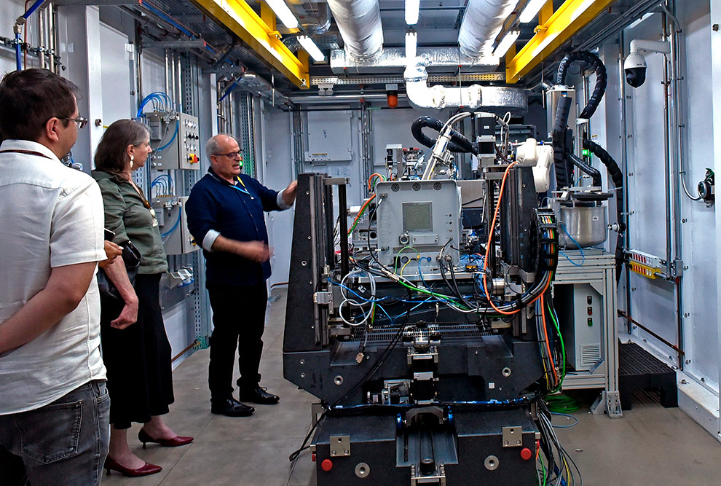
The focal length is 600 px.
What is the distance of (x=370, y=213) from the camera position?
124 inches

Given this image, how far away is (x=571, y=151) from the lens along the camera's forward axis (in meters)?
4.00

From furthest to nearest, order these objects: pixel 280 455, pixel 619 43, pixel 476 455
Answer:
1. pixel 619 43
2. pixel 280 455
3. pixel 476 455

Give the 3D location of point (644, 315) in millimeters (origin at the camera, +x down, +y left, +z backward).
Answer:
(571, -2254, -4746)

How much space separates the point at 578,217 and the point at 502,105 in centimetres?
366

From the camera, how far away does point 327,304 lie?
7.52ft

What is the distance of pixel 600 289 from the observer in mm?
3414

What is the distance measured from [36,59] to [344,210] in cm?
175

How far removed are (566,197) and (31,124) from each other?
2.94m

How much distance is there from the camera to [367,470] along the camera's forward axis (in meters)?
2.16

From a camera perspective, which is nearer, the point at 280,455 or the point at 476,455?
the point at 476,455

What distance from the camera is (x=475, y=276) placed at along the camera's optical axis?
2.63 m

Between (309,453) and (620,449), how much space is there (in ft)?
5.07

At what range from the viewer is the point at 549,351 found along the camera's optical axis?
228 centimetres

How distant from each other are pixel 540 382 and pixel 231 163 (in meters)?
2.07

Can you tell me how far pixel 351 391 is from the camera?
2.33 metres

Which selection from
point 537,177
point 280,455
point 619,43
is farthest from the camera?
point 619,43

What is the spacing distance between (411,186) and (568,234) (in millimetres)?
1226

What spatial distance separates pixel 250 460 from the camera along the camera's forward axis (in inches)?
117

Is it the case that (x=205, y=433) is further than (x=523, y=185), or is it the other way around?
(x=205, y=433)

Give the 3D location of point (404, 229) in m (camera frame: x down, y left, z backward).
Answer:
(-0.06, -0.22, -2.93)

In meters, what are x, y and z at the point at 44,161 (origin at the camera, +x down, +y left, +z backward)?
(-0.18, 0.70, -1.33)

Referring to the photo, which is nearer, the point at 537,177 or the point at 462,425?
the point at 462,425
